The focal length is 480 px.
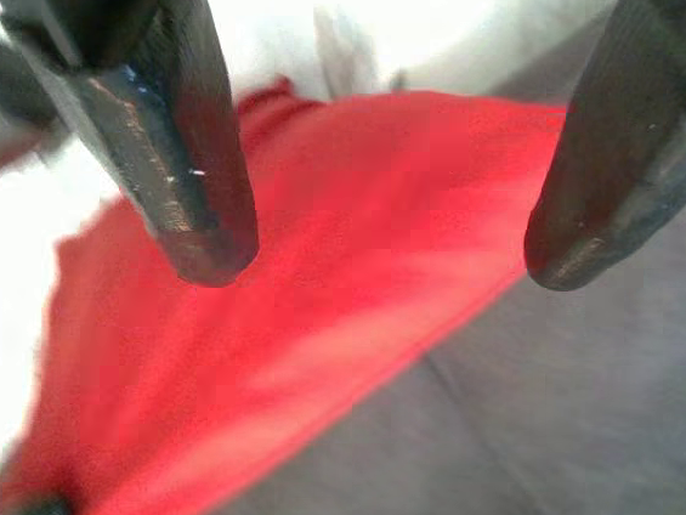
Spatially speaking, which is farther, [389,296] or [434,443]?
[434,443]

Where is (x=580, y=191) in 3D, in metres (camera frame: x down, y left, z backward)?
(-0.011, -0.040, -0.080)

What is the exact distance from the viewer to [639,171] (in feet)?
0.211

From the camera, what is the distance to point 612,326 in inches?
15.17

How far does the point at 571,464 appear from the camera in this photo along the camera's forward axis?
466 mm

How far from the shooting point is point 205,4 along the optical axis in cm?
6.9

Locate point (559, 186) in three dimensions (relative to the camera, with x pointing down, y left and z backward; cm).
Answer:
(-1.3, -4.1, -8.9)

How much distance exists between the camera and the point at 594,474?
1.552 ft

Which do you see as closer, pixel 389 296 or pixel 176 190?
pixel 176 190

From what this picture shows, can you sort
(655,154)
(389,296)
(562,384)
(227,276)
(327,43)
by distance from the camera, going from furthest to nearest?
(327,43), (562,384), (389,296), (227,276), (655,154)

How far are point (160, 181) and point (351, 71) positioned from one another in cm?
70.3

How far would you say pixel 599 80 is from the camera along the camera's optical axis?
0.241 ft

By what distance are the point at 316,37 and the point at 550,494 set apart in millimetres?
657

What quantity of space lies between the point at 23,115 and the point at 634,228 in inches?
18.60

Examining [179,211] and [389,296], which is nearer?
[179,211]

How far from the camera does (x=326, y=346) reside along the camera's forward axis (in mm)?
178

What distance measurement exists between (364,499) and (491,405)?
0.159 m

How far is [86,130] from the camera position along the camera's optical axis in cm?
5.9

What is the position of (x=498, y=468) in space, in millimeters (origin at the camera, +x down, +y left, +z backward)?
(215, -158, -473)

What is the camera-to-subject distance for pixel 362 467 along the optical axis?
1.484 feet

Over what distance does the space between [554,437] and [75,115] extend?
1.619 feet

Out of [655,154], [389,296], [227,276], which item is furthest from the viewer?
[389,296]
